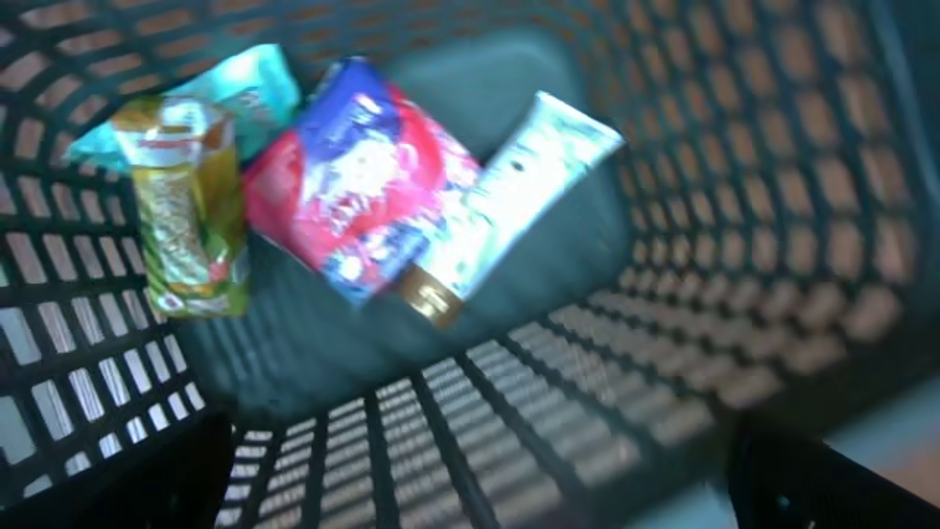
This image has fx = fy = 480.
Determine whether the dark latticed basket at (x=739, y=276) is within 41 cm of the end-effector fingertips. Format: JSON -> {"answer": true}
